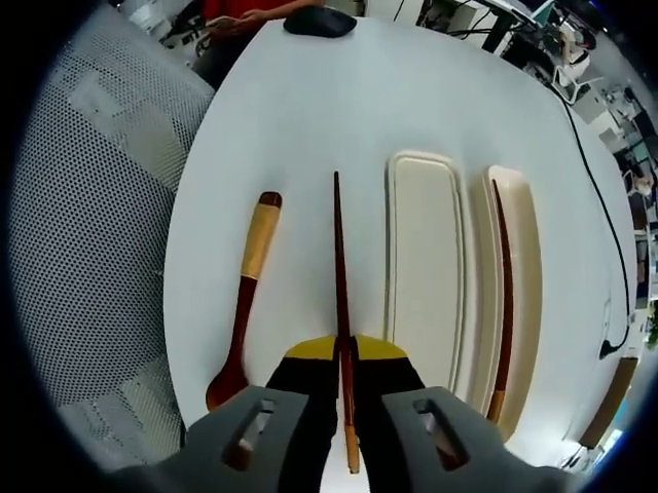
Could you tell me how far apart the spoon at pixel (244, 303) and the cutlery case at pixel (427, 277) really are? Tell me briefly.
roughly 0.117 m
Could you tell me how far apart the surface at (513, 247) and the table at pixel (339, 103) really are? Tell me briefly.
roughly 0.185 m
Could you tell me how far apart the surface at (458, 180) and the surface at (355, 173) really are? Tell me briefly.
roughly 0.080 m
